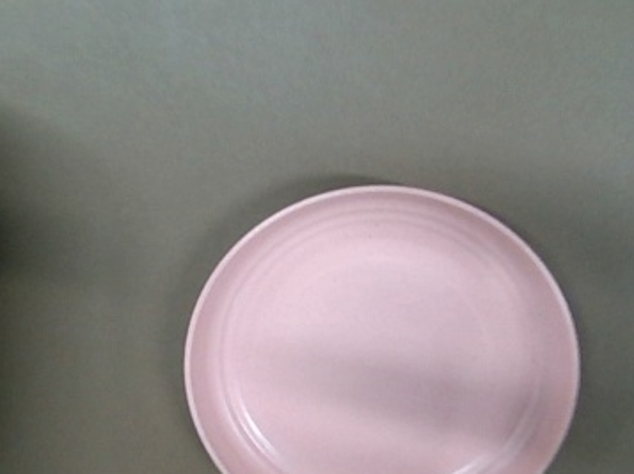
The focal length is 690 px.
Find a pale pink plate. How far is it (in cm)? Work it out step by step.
Location: (380, 345)
Endpoints: (185, 367), (578, 367)
Size in the image = 578 - 185 = 393 px
True size ≈ 20.2 cm
Distance from the camera = focal length · true size / size in the image = 690 · 20.2 / 393 = 35.5 cm
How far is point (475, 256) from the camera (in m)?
0.347
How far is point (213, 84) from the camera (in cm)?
33.0
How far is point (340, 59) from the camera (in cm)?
32.4
